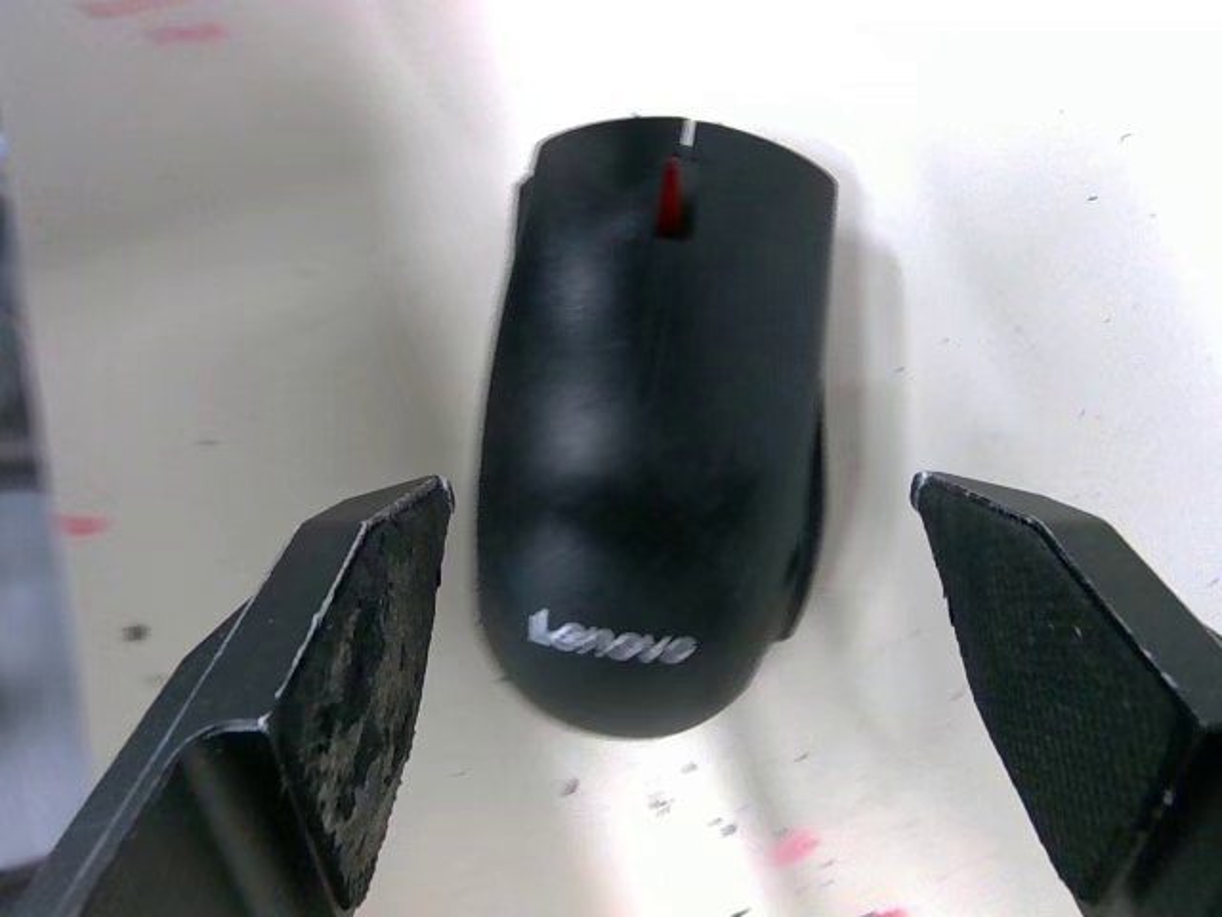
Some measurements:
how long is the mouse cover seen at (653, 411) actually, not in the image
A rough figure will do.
0.11 meters
